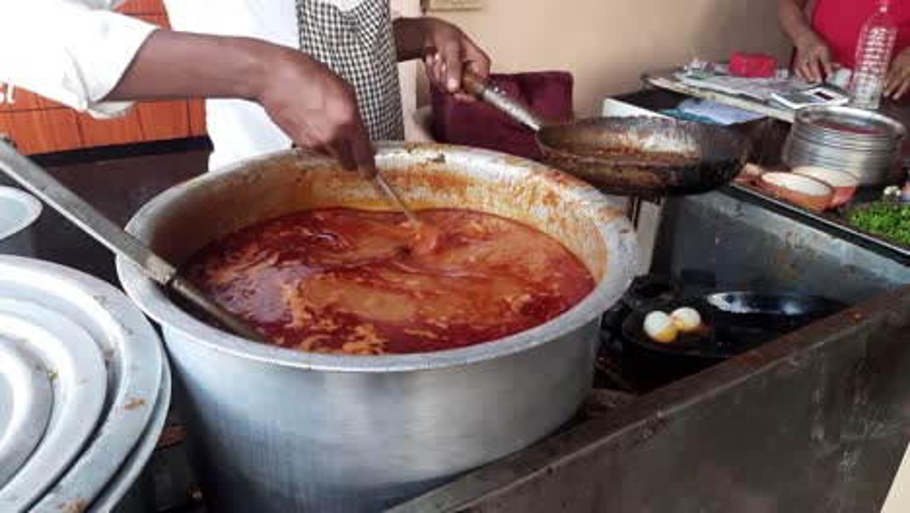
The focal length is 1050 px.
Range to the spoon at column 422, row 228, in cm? Looks like 123.4 centimeters.
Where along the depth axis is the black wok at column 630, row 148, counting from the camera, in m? Roughly 1.404 meters from the viewpoint.
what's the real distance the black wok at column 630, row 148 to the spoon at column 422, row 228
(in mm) It's about 341 millimeters.
